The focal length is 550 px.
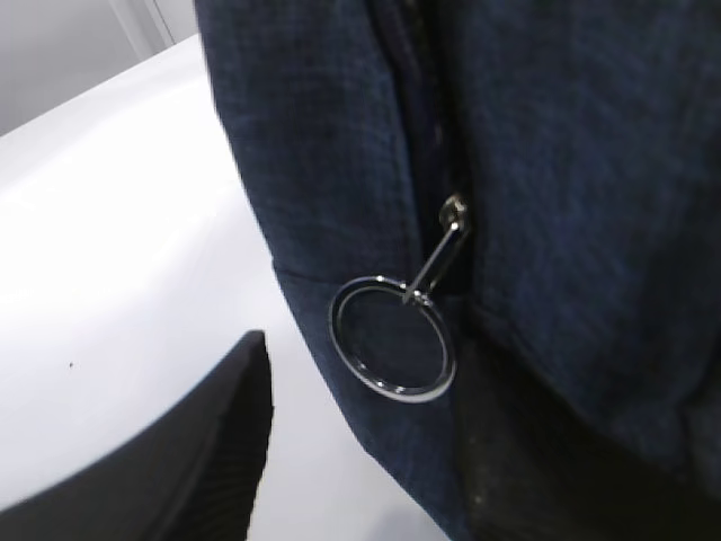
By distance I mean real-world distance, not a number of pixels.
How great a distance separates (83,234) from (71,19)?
2.184ft

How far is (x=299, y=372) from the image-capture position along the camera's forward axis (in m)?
0.237

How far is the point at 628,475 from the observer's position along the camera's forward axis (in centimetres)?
6.8

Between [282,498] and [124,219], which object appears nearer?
[282,498]

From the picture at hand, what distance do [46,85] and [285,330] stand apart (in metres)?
0.846

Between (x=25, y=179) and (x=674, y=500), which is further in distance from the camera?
(x=25, y=179)

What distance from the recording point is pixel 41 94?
2.930 feet

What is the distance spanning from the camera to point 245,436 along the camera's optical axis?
9.8 cm

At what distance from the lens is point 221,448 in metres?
0.083

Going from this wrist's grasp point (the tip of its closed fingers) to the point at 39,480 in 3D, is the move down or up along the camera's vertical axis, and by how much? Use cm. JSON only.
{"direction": "down", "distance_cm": 6.9}

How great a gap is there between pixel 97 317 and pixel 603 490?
0.299 meters

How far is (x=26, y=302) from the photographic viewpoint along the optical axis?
0.337 meters

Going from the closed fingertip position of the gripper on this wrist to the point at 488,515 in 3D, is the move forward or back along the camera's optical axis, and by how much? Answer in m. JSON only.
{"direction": "back", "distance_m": 0.027}

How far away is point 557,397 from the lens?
3.69 inches

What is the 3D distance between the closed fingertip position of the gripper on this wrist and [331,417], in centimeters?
10.3

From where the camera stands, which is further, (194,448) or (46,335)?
(46,335)

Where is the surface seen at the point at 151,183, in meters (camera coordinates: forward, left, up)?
(0.423, 0.161, 0.052)

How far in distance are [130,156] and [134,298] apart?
21.0 centimetres

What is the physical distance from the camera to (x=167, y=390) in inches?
9.80

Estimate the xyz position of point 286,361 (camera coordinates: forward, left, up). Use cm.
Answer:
(24.3, 3.4, -4.9)

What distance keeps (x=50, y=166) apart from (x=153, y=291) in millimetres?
281

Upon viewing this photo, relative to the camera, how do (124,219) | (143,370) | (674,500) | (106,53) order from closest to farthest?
1. (674,500)
2. (143,370)
3. (124,219)
4. (106,53)

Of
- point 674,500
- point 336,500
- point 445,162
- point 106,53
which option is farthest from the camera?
point 106,53

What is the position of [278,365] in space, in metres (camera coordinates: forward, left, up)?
(0.242, 0.037, -0.050)

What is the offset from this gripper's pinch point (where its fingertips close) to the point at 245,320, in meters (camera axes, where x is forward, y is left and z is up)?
(0.149, 0.057, -0.009)

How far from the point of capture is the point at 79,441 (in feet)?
0.791

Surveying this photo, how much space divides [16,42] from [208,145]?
2.005ft
